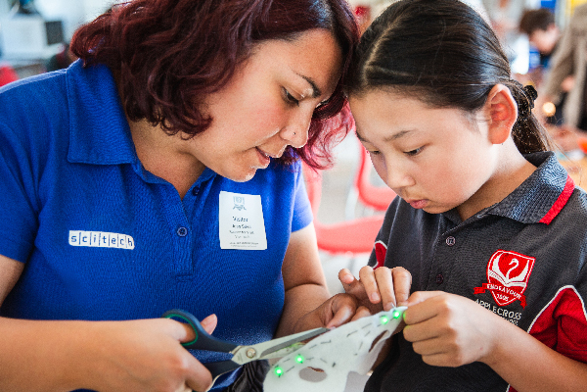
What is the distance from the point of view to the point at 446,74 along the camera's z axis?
35.2 inches

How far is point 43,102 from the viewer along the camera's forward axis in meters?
0.95

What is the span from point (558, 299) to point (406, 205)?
0.42 meters

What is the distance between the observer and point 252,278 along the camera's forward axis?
3.65ft

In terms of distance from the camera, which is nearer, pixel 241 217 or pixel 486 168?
pixel 486 168

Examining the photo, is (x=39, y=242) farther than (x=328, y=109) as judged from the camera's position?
No

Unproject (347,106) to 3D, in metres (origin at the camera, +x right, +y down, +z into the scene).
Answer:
(0.13, -0.22, 1.25)

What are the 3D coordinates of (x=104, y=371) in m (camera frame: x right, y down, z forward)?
(-0.28, 0.26, 0.74)

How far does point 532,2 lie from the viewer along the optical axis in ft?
24.3

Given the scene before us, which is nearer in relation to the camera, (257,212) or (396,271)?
(396,271)

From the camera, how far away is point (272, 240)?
115cm

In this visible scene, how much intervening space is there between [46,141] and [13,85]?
0.45 ft

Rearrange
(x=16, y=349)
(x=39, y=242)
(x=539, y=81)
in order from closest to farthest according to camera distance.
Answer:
(x=16, y=349), (x=39, y=242), (x=539, y=81)

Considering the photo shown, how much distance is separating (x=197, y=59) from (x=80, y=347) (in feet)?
1.74

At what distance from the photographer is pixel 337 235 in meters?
2.56

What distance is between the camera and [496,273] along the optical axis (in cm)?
95

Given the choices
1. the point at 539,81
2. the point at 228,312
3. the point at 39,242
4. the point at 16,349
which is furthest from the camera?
the point at 539,81

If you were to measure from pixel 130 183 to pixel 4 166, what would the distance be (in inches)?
8.8

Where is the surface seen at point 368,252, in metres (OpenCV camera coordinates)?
(0.36, 0.27, 2.44)

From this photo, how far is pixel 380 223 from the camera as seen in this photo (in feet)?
8.67

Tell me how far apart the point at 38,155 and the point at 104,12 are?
39 centimetres

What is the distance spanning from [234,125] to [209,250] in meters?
0.27

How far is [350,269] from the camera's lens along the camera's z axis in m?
3.16
